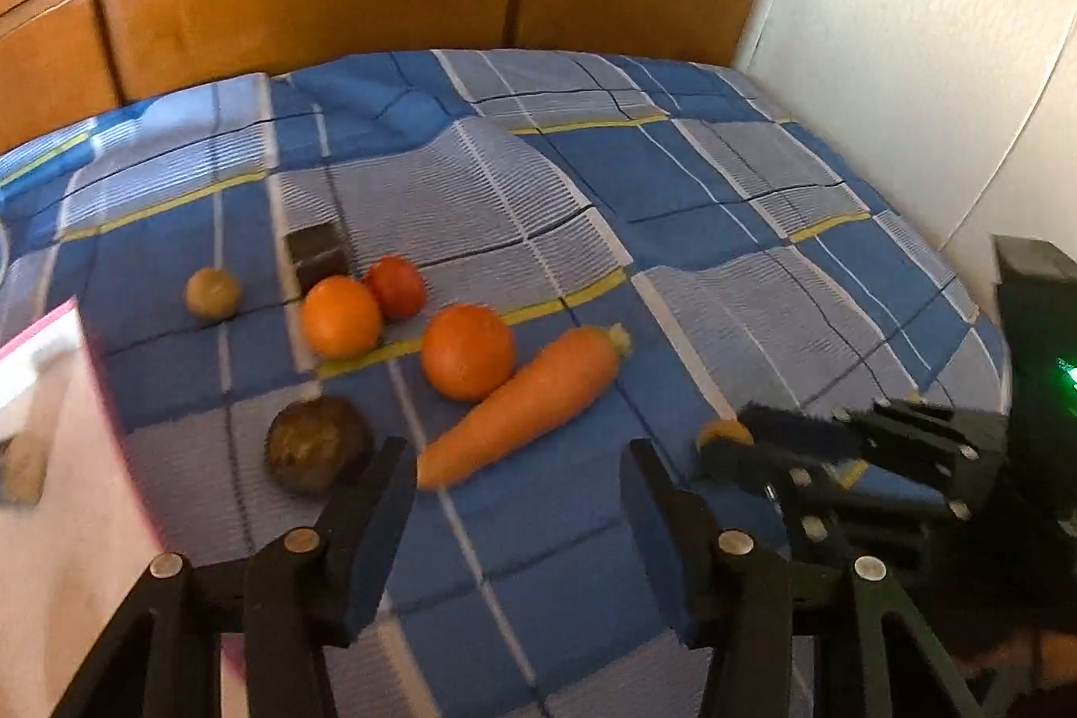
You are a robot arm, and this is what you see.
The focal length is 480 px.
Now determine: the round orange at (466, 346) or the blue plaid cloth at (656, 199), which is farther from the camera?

I'd go with the blue plaid cloth.

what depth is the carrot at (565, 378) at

18.8 cm.

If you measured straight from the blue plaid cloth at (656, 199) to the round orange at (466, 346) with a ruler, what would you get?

20.0 cm or so.

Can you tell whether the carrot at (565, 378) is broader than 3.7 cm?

no

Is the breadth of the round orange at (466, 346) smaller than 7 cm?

yes

